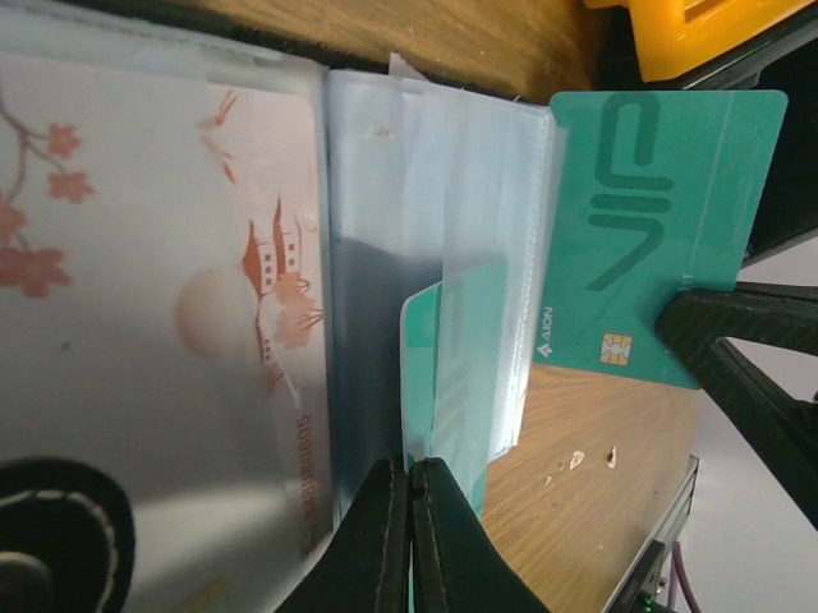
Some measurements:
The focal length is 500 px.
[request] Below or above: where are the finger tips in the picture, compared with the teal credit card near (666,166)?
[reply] below
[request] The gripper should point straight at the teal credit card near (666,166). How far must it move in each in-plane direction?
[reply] 67 mm right, 50 mm up
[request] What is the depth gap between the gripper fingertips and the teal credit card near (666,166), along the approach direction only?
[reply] 62 mm
